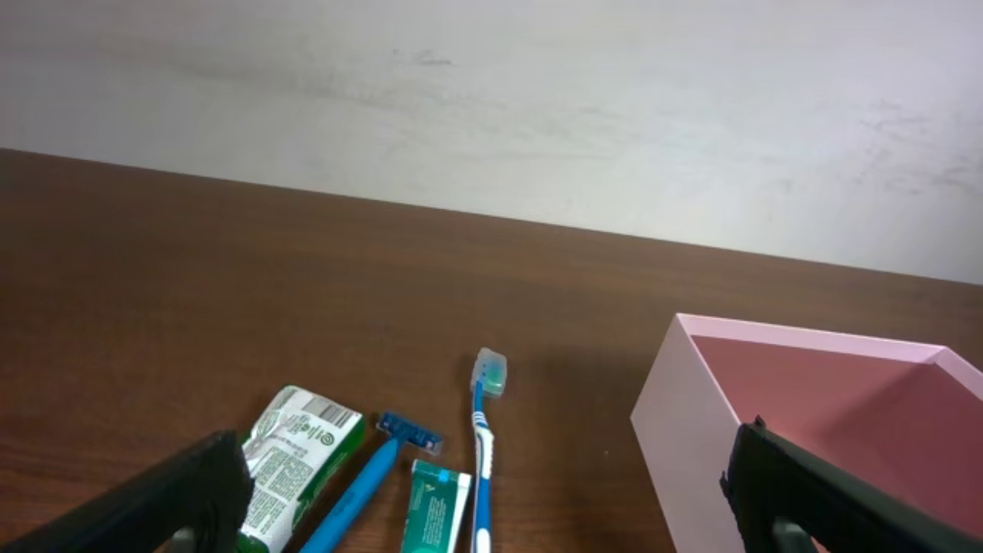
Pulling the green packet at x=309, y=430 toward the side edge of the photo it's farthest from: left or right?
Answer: right
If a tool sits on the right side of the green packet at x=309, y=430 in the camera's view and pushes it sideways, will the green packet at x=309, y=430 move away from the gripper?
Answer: yes
